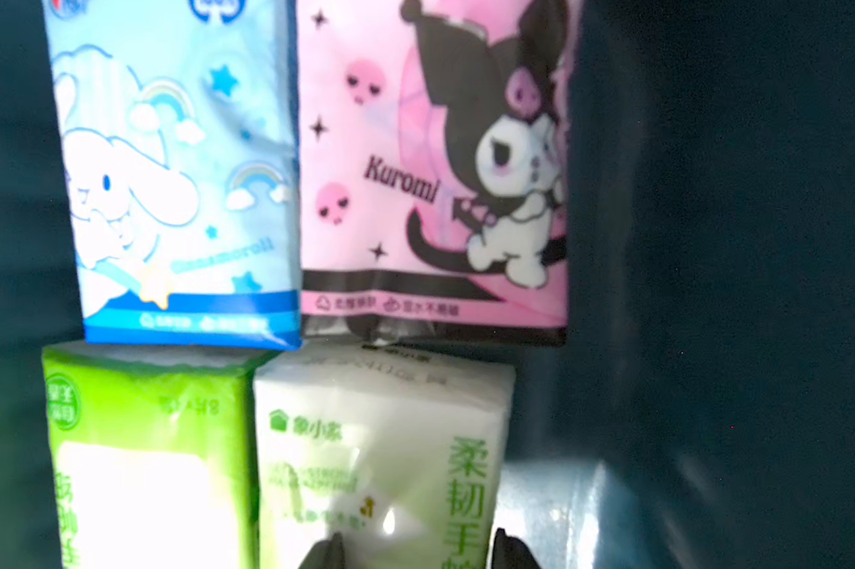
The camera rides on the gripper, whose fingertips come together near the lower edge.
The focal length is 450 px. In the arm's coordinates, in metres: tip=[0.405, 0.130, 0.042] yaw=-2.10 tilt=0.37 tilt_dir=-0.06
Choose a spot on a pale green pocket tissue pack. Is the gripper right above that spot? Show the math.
Pale green pocket tissue pack: at (148, 410)
Where the gripper would land: (415, 554)
Error right in the picture ≈ -0.057 m
Error up in the picture ≈ 0.028 m
Picture right, in the arm's axes = (cos(yaw), sin(yaw)) = (cos(-2.10), sin(-2.10)) = (-0.505, -0.863)
Picture up, in the arm's axes = (-sin(yaw), cos(yaw)) = (0.863, -0.505)
Move = error right * picture right + error up * picture up = -0.057 * (-0.505, -0.863) + 0.028 * (0.863, -0.505) = (0.053, 0.035) m
Goal = tip + move = (0.405, 0.130) + (0.053, 0.035) = (0.458, 0.165) m
Length of the move = sqrt(0.053^2 + 0.035^2) = 0.064 m
Lined up (within 0.02 m)? 0.064 >= 0.02, so no
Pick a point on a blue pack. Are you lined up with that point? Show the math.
Blue pack: at (170, 29)
Where the gripper would land: (415, 554)
Error right in the picture ≈ -0.046 m
Error up in the picture ≈ 0.098 m
Picture right, in the arm's axes = (cos(yaw), sin(yaw)) = (cos(-2.10), sin(-2.10)) = (-0.505, -0.863)
Picture up, in the arm's axes = (-sin(yaw), cos(yaw)) = (0.863, -0.505)
Move = error right * picture right + error up * picture up = -0.046 * (-0.505, -0.863) + 0.098 * (0.863, -0.505) = (0.108, -0.010) m
Goal = tip + move = (0.405, 0.130) + (0.108, -0.010) = (0.513, 0.120) m
Length of the move = sqrt(0.108^2 + (-0.010)^2) = 0.108 m
Lined up (within 0.02 m)? 0.108 >= 0.02, so no
